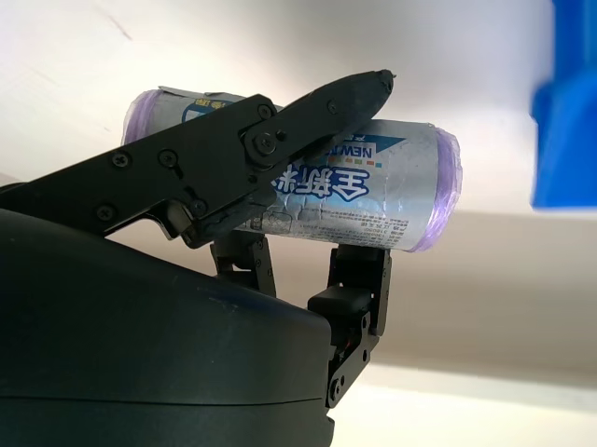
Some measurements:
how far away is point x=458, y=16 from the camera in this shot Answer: About 18.7 centimeters.
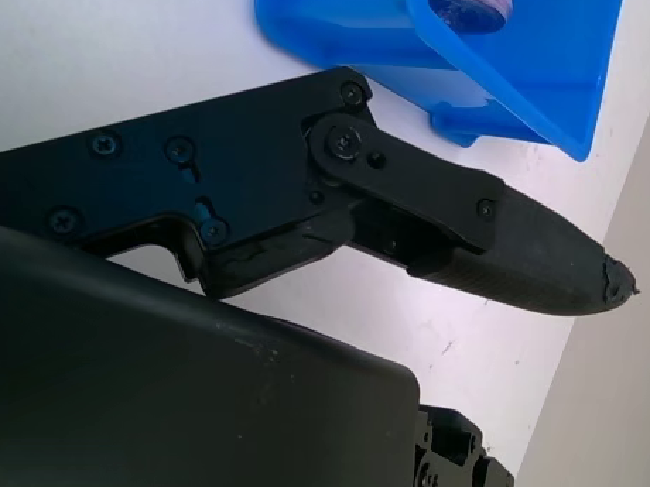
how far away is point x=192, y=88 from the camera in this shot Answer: About 18.8 centimeters.
